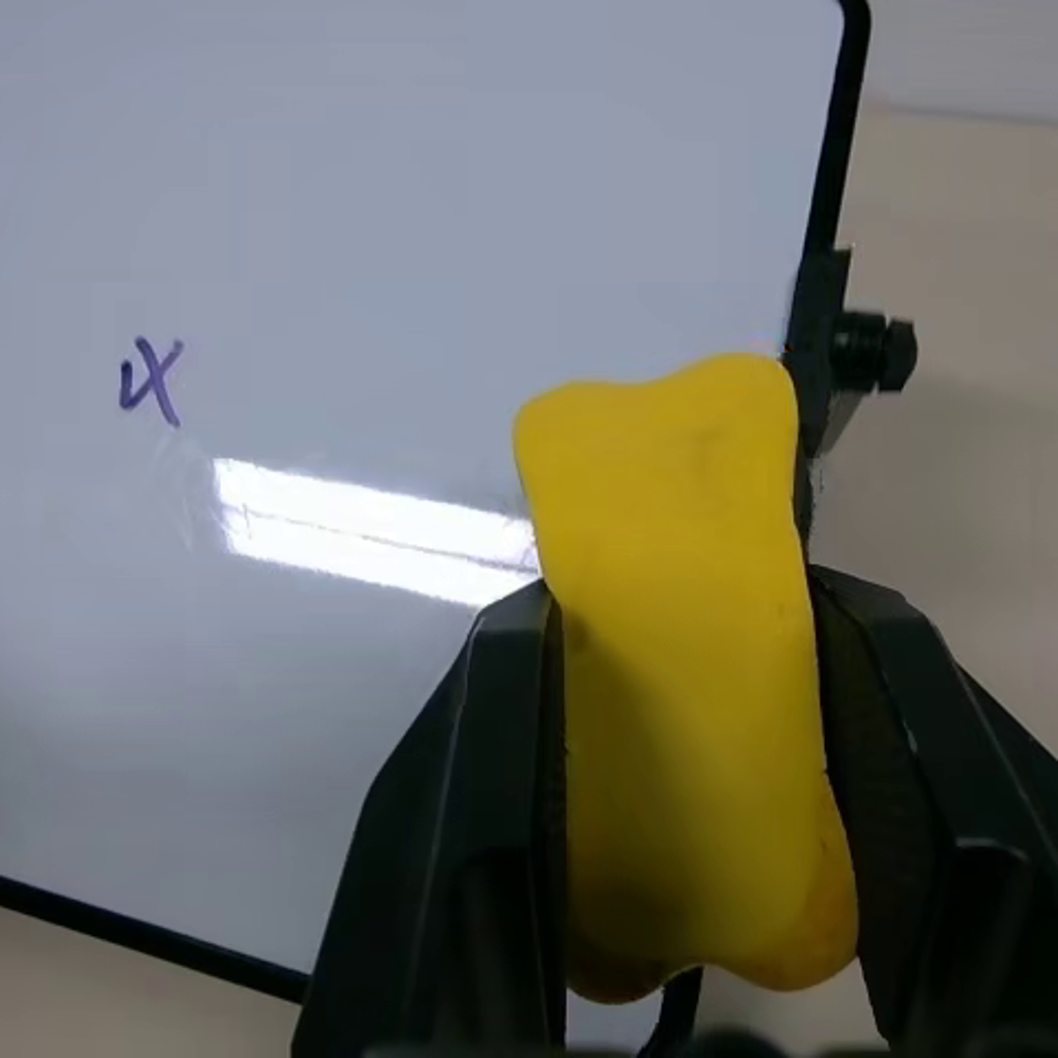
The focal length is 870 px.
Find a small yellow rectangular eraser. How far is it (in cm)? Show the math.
Pixel: (684, 662)
Endpoints: (655, 383), (717, 966)
Apparent span = √((717 - 655)² + (966 - 383)²) = 586 px
Actual span ≈ 6.2 cm
Distance = focal length · actual span / apparent span = 870 · 6.2 / 586 = 9.2 cm
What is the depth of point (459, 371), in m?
0.158
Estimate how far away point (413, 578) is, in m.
0.149
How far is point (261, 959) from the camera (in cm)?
13.1
